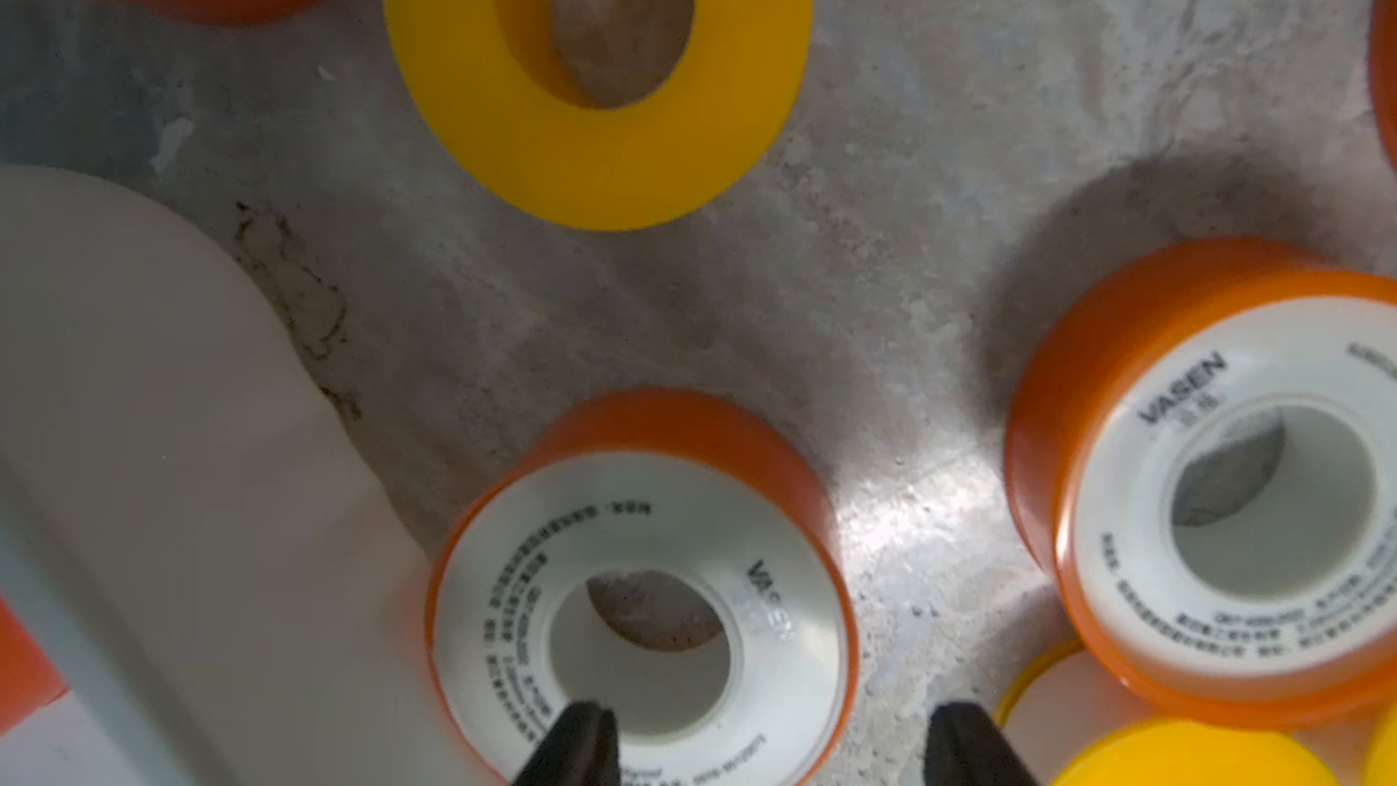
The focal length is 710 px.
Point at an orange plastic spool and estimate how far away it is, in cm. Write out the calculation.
Position in the image: (1263, 609)
Edge pixels: (1193, 719), (1337, 269)
Span in the image = √((1337 − 1193)² + (719 − 269)²) = 472 px
Physical span ≈ 7.1 cm
Depth = focal length × physical span ÷ span in the image = 710 × 7.1 ÷ 472 = 10.7 cm
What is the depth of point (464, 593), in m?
0.115
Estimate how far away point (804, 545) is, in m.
0.110
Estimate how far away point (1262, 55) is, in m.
0.115
